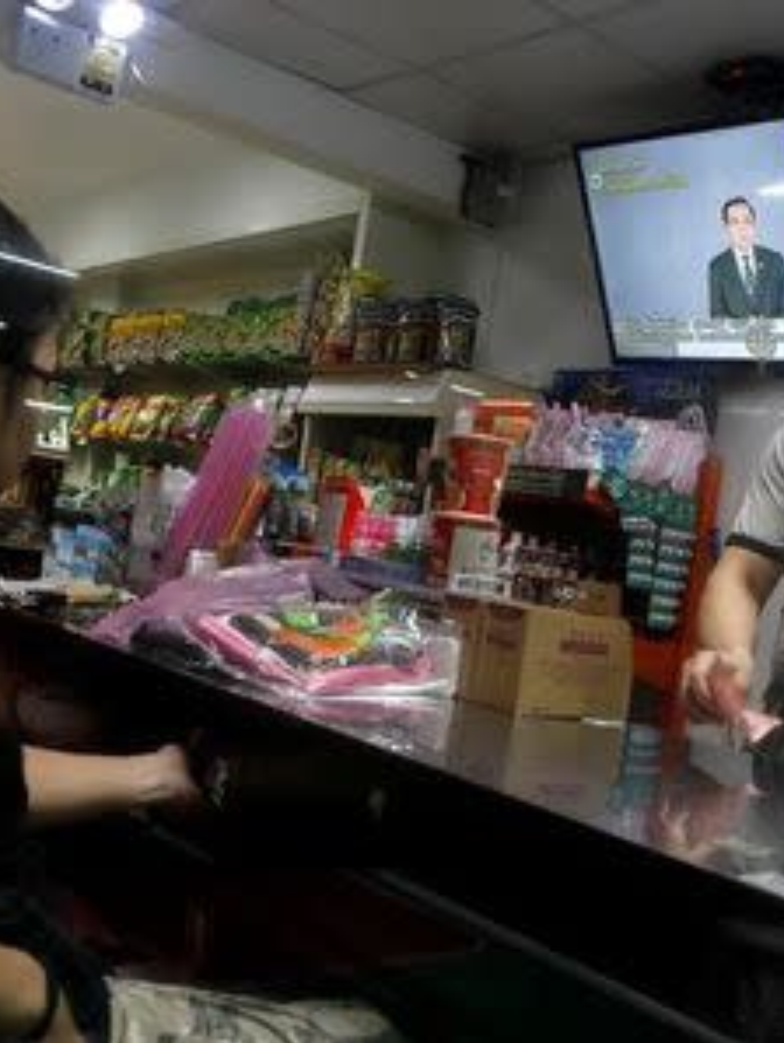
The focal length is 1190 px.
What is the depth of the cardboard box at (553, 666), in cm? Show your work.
Endpoints: (459, 655), (633, 670)
Actual size ≈ 23.4 cm
Apparent size = √((633 - 459)² + (670 - 655)²) = 175 px
Depth = focal length × actual size / apparent size = 1190 × 23.4 / 175 = 159.1 cm
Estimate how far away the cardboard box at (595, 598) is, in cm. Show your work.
Endpoints: (569, 604), (621, 611)
Actual size ≈ 10.1 cm
Apparent size = √((621 - 569)² + (611 - 604)²) = 52 px
Depth = focal length × actual size / apparent size = 1190 × 10.1 / 52 = 231.1 cm
